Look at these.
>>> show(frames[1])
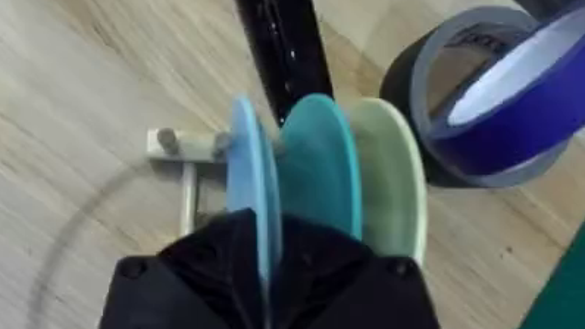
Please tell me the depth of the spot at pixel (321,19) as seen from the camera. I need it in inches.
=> 12.5 inches.
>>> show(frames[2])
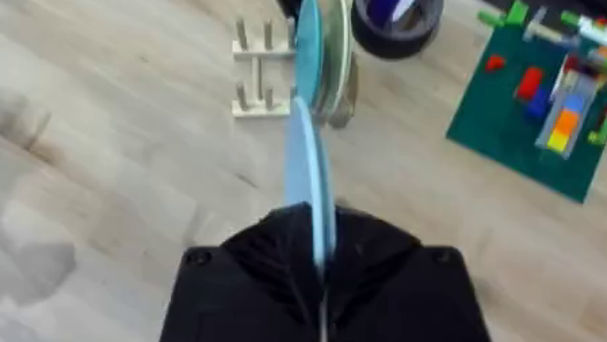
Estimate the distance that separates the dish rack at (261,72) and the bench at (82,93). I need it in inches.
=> 7.5 inches.
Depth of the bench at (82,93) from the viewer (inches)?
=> 21.0 inches.
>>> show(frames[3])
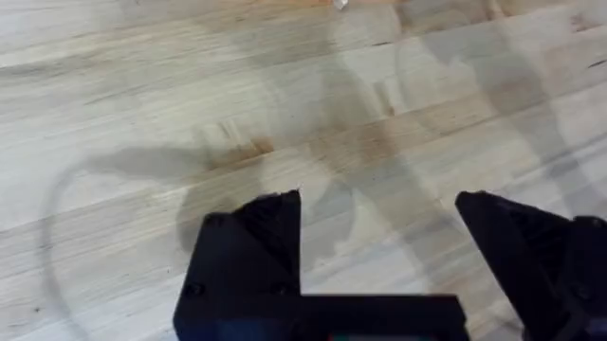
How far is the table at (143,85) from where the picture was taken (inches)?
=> 13.4 inches.
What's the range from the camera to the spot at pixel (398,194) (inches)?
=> 16.9 inches.
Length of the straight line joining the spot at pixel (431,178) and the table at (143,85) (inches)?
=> 13.9 inches.
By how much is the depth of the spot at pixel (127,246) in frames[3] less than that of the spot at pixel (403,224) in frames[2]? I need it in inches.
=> 6.9 inches.
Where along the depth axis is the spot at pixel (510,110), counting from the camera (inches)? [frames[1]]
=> 8.5 inches.
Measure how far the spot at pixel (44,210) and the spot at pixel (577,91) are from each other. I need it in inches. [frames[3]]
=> 28.6 inches.
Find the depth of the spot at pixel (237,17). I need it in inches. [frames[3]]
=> 14.7 inches.
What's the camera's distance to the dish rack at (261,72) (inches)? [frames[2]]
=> 21.3 inches.
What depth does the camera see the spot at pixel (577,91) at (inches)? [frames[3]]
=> 21.4 inches.
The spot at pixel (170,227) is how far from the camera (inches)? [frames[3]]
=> 13.5 inches.
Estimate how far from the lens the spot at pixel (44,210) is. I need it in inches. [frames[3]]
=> 12.2 inches.
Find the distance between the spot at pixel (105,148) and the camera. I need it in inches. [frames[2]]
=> 20.4 inches.
